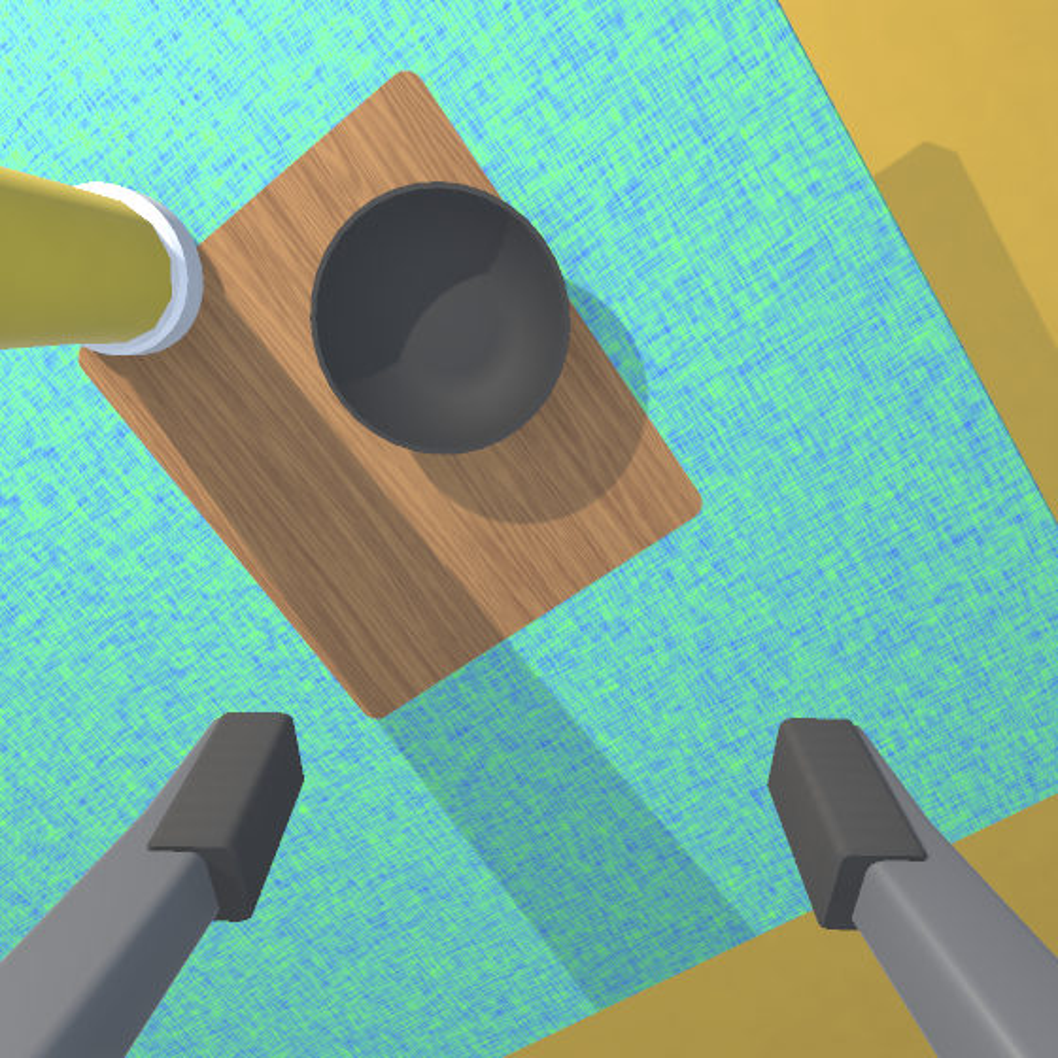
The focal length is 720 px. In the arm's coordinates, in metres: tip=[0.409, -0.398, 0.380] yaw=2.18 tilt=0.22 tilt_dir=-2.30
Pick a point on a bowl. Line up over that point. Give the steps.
Bowl: pixel (441, 318)
Where the gripper would land: (565, 446)
Error right in the picture ≈ -0.071 m
Error up in the picture ≈ 0.071 m
Picture right, in the arm's axes = (cos(yaw), sin(yaw)) = (cos(2.18), sin(2.18)) = (-0.572, 0.820)
Picture up, in the arm's axes = (-sin(yaw), cos(yaw)) = (-0.820, -0.572)
Move = error right * picture right + error up * picture up = -0.071 * (-0.572, 0.820) + 0.071 * (-0.820, -0.572) = (-0.018, -0.099) m
New position = tip + move = (0.409, -0.398) + (-0.018, -0.099) = (0.391, -0.497) m
Distance to move = sqrt((-0.018)^2 + (-0.099)^2) = 0.101 m
Lined up before the move (within 0.02 m)? 0.101 >= 0.02, so no
